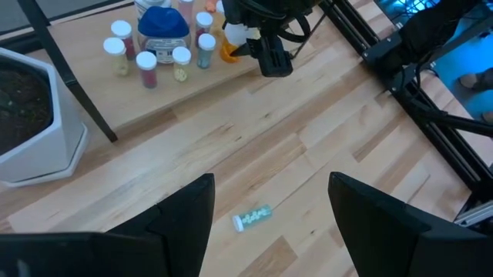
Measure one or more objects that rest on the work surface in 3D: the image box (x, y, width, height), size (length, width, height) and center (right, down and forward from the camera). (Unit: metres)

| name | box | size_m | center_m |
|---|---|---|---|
| teal glitter vial | [233, 205, 39, 27] | [0.067, 0.027, 0.022] | [0.011, 0.132, 0.413] |

